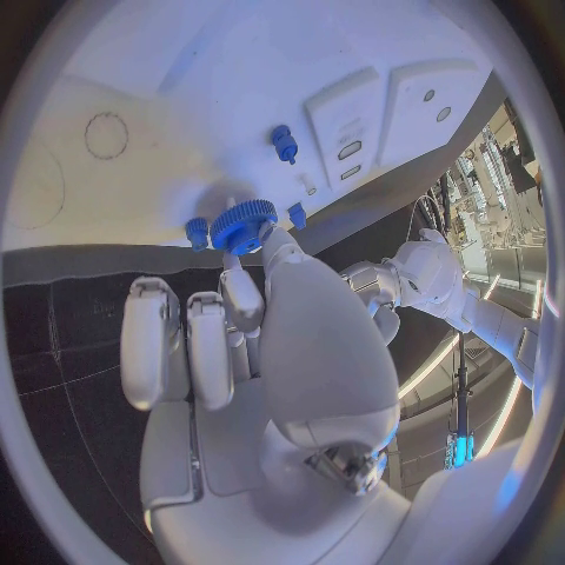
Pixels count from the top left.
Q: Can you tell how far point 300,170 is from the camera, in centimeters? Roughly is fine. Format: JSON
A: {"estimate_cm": 14}
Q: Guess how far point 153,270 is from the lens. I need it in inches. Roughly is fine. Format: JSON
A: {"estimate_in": 7}
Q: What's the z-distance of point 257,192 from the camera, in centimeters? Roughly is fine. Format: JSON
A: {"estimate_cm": 14}
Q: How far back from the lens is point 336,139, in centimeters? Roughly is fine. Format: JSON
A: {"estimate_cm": 10}
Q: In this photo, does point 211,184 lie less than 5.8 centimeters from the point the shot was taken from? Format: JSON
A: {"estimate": false}
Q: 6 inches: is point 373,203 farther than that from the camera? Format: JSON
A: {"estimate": true}
